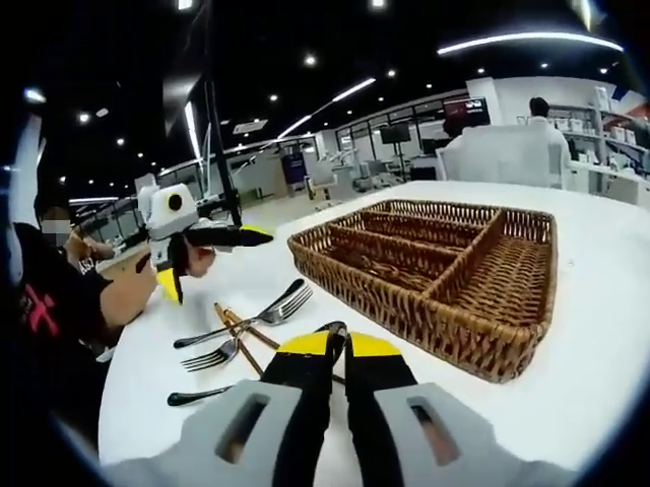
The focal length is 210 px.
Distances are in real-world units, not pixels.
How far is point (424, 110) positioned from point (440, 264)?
18.575 ft

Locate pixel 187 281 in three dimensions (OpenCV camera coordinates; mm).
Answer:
(-334, 100, 391)

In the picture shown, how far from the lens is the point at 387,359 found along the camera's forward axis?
0.08 m

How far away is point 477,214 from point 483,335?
0.26 meters

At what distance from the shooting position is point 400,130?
3556 millimetres

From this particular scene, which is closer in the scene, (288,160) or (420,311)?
(420,311)

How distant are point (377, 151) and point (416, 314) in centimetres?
586.7

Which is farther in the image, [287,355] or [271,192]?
[271,192]

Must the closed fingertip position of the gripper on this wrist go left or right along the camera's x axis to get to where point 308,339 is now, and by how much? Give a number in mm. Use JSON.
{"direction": "left", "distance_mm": 25}

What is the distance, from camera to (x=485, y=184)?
2.245 ft

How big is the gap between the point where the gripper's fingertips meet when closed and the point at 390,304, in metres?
0.05

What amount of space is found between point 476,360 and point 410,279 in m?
0.14

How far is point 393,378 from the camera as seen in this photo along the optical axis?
2.41 inches

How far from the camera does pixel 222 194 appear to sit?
28.87 inches

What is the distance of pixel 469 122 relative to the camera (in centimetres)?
205.5

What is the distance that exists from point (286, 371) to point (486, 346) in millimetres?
119

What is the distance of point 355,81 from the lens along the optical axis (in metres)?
3.71

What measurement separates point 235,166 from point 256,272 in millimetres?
5877

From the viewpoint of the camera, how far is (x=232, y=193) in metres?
0.75

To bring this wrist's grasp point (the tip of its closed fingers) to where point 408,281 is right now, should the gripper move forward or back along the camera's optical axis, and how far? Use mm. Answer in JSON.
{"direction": "forward", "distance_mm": 111}

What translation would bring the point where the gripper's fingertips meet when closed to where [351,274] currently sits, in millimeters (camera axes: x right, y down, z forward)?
(3, -20, 75)

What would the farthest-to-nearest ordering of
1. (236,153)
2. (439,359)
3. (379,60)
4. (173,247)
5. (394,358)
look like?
(236,153) → (379,60) → (173,247) → (439,359) → (394,358)

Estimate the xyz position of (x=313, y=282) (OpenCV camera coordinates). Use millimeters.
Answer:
(-33, 65, 302)

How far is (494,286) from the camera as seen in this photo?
7.04 inches

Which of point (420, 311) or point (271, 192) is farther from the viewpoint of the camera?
point (271, 192)

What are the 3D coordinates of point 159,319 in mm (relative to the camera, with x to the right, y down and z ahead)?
(-300, 140, 253)

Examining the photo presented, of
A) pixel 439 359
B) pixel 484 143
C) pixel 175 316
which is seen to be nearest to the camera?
pixel 439 359
